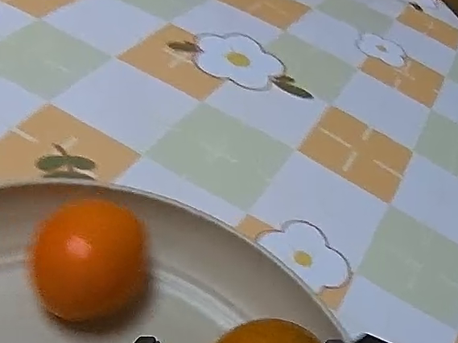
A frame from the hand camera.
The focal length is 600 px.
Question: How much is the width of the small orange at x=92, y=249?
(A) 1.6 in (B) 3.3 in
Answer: A

